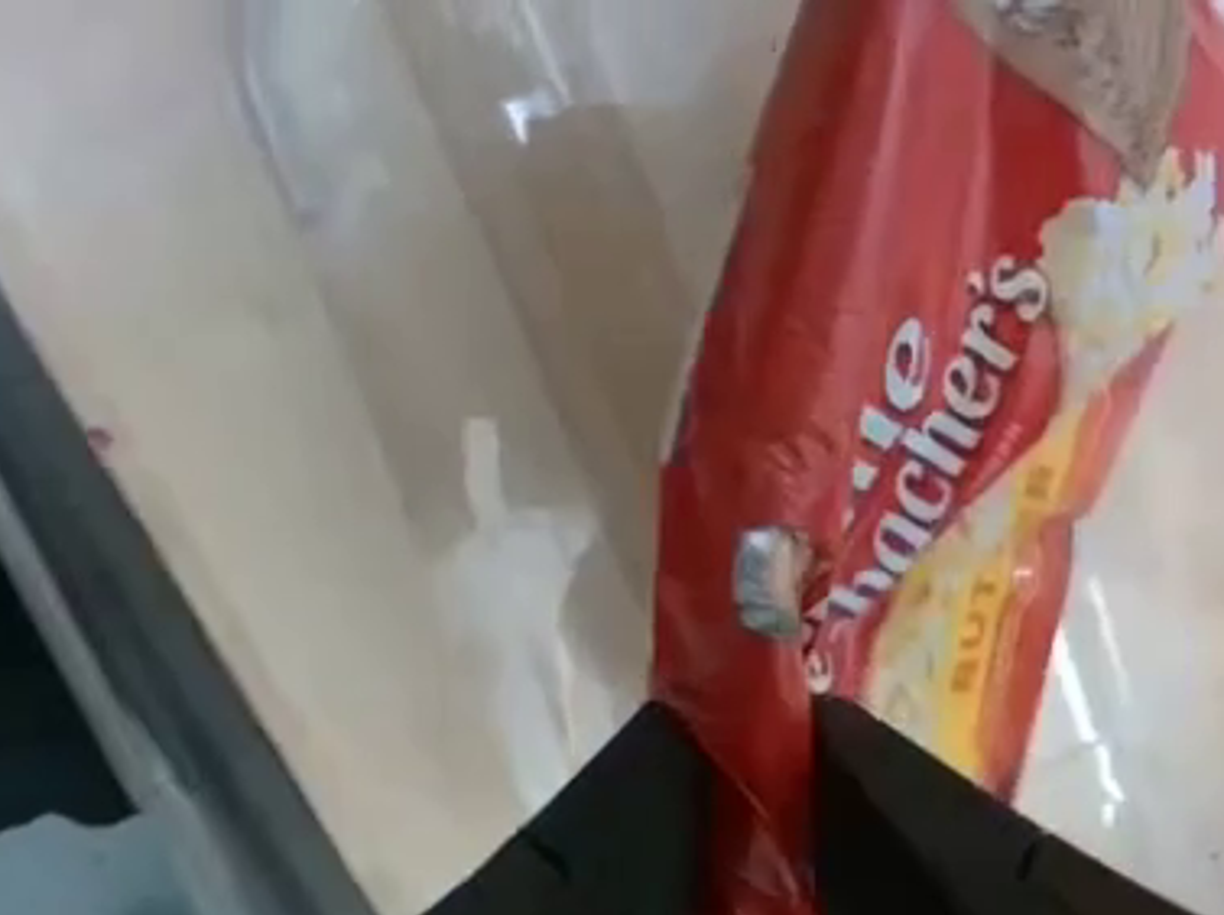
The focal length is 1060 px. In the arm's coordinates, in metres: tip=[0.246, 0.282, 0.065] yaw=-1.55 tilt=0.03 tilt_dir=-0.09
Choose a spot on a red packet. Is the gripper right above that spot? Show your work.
Red packet: at (936, 488)
Spot straight below the gripper: (771, 754)
Gap right in the image ≈ 0.016 m
Gap up in the image ≈ 0.028 m
Image right, in the arm's axes = (cos(yaw), sin(yaw)) = (cos(-1.55), sin(-1.55)) = (0.021, -1.000)
Image up, in the arm's axes = (-sin(yaw), cos(yaw)) = (1.000, 0.021)
Move = gap right × image right + gap up × image up = 0.016 × (0.021, -1.000) + 0.028 × (1.000, 0.021) = (0.028, -0.015) m
Target = tip + move = (0.246, 0.282) + (0.028, -0.015) = (0.274, 0.267) m
Length of the move = √(0.028² + (-0.015)²) = 0.032 m
Lined up (within 0.02 m)? 0.032 ≥ 0.02, so no
